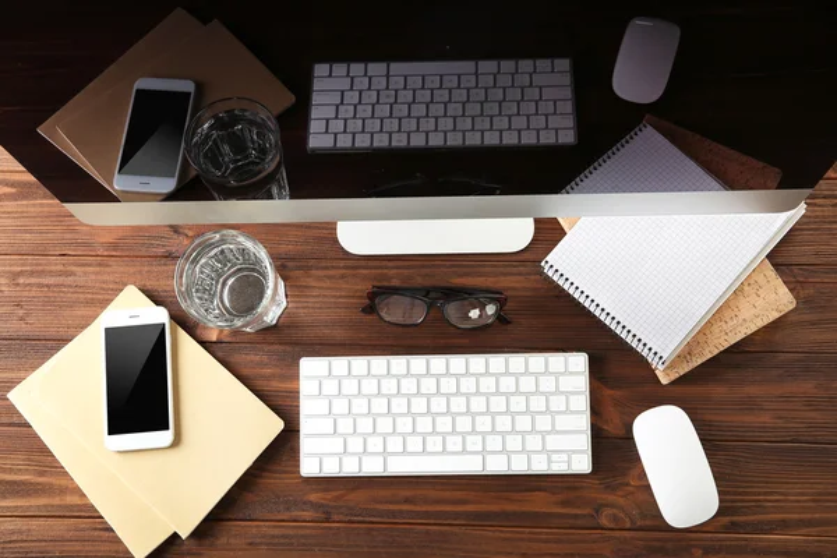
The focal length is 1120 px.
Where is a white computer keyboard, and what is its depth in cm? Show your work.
Location: (445, 415)
Opposite edges: (300, 417), (587, 412)
Apparent size = √((587 − 300)² + (417 − 412)²) = 287 px
Real size ≈ 24.0 cm
Depth = focal length × real size ÷ apparent size = 1120 × 24.0 ÷ 287 = 93.7 cm
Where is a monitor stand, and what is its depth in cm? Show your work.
Location: (435, 236)
Opposite edges: (338, 237), (533, 233)
Apparent size = √((533 − 338)² + (237 − 233)²) = 195 px
Real size ≈ 16.9 cm
Depth = focal length × real size ÷ apparent size = 1120 × 16.9 ÷ 195 = 97.1 cm
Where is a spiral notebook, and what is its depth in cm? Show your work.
Location: (659, 250)
Opposite edges: (611, 328), (703, 172)
Apparent size = √((703 − 611)² + (328 − 172)²) = 181 px
Real size ≈ 15.2 cm
Depth = focal length × real size ÷ apparent size = 1120 × 15.2 ÷ 181 = 94.1 cm
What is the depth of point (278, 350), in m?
0.957
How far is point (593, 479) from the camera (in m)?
0.924
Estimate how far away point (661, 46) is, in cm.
74.5
